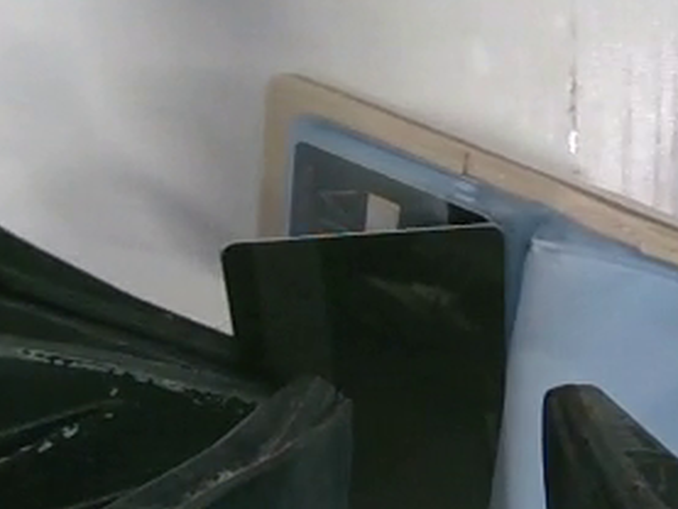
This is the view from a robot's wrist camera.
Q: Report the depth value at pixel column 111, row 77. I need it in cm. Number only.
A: 28.1
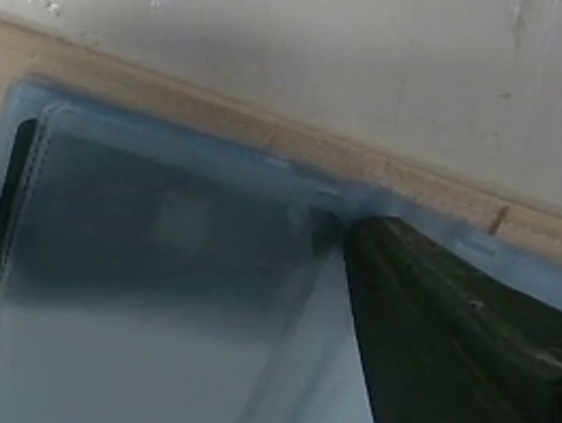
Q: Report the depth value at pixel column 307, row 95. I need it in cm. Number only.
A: 14.8
